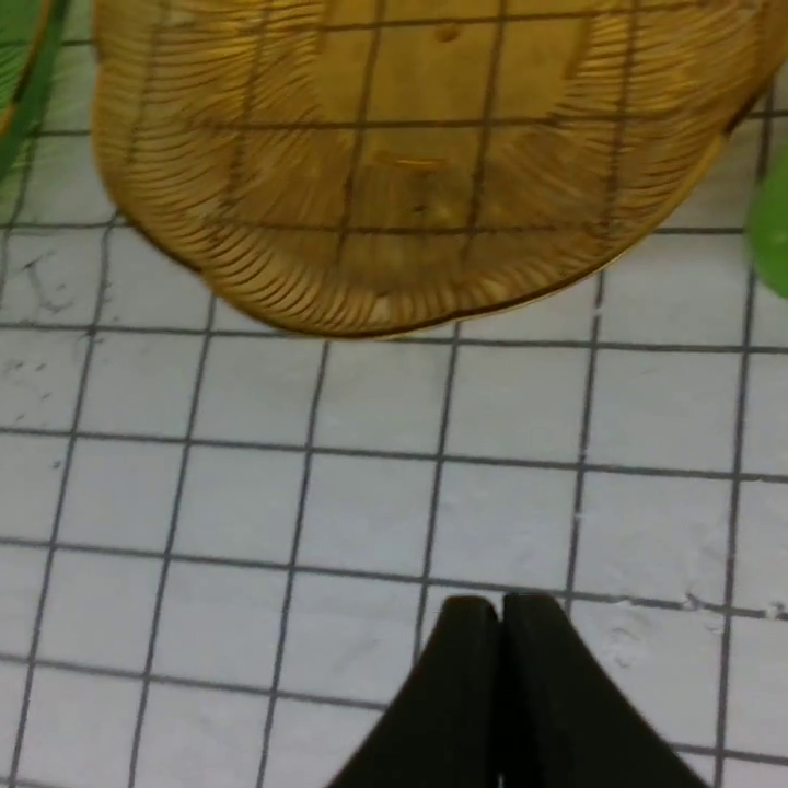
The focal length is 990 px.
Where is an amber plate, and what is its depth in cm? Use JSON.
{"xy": [393, 160], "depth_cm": 36.0}
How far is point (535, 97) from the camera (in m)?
0.35
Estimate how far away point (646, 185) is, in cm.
32.0
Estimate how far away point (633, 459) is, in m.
0.31
